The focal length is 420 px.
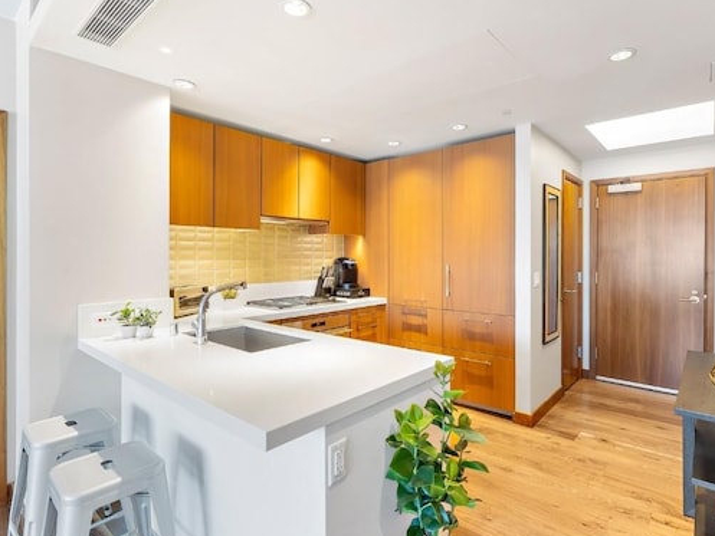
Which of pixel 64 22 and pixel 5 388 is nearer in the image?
pixel 64 22

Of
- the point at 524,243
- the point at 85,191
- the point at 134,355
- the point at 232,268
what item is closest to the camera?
the point at 134,355

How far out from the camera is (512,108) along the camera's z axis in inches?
109

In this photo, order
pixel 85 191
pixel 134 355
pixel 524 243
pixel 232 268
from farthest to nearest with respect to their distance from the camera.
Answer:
1. pixel 232 268
2. pixel 524 243
3. pixel 85 191
4. pixel 134 355

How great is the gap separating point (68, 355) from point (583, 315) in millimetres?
4393

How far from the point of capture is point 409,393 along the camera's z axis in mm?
1564

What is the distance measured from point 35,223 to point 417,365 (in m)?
1.94

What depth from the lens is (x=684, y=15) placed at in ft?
5.29

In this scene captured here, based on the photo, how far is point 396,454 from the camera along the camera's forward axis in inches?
52.0

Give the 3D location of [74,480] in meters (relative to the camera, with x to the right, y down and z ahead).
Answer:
(-0.88, 0.67, 1.38)

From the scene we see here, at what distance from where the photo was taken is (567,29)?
176cm

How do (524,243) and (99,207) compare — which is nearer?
(99,207)

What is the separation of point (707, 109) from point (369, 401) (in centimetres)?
354

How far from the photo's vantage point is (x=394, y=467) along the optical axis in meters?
1.31

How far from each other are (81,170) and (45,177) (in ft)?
0.51

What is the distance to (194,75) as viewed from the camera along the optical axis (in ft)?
7.81

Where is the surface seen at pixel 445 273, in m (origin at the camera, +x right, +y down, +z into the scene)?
(0.78, 0.05, 3.62)

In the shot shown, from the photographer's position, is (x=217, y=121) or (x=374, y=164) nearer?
(x=217, y=121)

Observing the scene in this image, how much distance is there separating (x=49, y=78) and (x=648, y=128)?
439 centimetres

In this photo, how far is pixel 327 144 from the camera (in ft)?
12.5

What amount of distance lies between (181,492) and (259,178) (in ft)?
7.51

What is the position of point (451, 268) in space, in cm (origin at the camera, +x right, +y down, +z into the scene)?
(83, 0, 358)

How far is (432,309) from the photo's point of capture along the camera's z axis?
12.2ft
